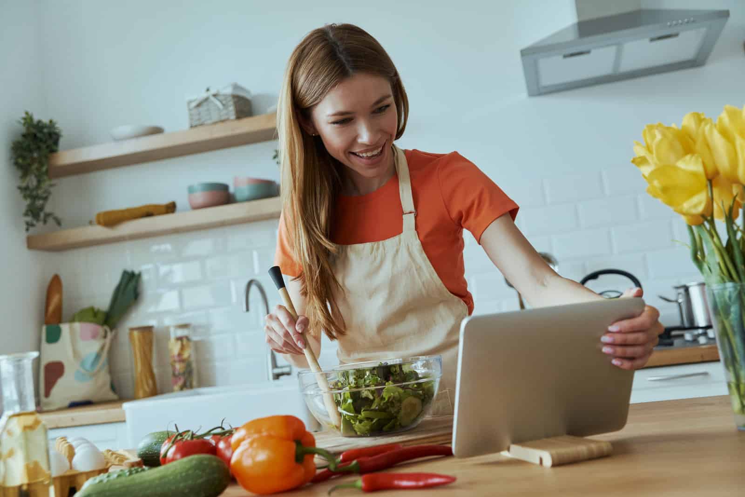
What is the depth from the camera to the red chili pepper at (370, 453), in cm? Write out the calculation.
Edge pixels: (338, 458), (400, 444)
Real span across the line of sight ≈ 8.9 cm
Span in pixels = √((400 - 338)² + (458 - 444)²) = 64 px
Focal length ≈ 720 px
Depth = focal length · real span / span in pixels = 720 · 8.9 / 64 = 100.1 cm
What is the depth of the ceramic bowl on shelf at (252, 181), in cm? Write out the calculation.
Edge pixels: (233, 181), (275, 181)
Real span across the line of sight ≈ 19.2 cm
Span in pixels = 275 - 233 = 42 px
Depth = focal length · real span / span in pixels = 720 · 19.2 / 42 = 329.1 cm
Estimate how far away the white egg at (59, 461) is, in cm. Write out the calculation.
Edge pixels: (53, 449), (53, 477)
Real span across the line of sight ≈ 4.0 cm
Span in pixels = 477 - 449 = 28 px
Depth = focal length · real span / span in pixels = 720 · 4.0 / 28 = 102.9 cm
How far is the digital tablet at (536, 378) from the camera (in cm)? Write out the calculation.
Edge pixels: (455, 394), (634, 371)
Real span across the line of sight ≈ 23.5 cm
Span in pixels = √((634 - 455)² + (394 - 371)²) = 180 px
Depth = focal length · real span / span in pixels = 720 · 23.5 / 180 = 94.0 cm
